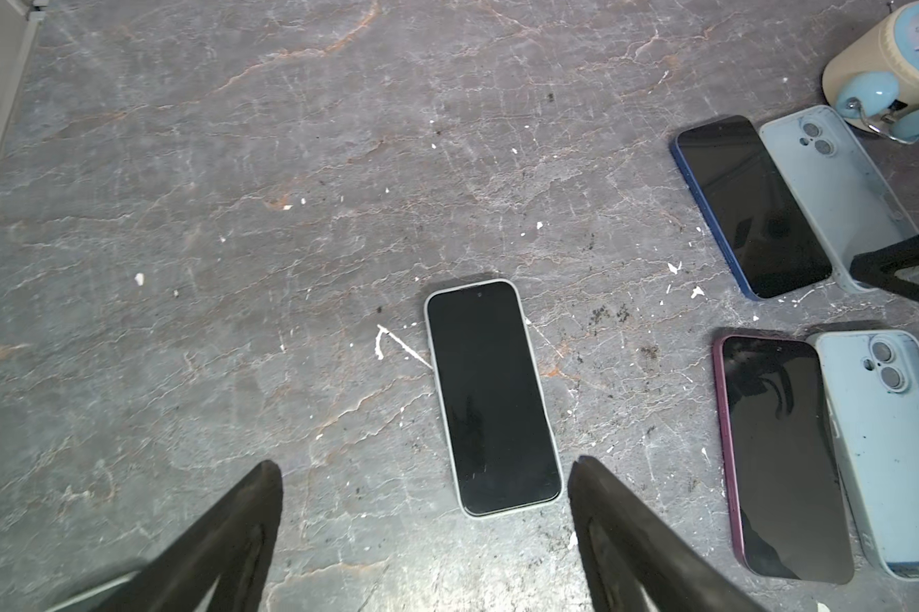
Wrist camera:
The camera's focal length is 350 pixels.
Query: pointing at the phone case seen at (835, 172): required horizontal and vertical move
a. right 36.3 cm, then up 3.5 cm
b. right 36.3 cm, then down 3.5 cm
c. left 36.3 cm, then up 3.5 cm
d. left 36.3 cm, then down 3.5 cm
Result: a.
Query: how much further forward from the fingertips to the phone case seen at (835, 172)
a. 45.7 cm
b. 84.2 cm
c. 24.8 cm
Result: c.
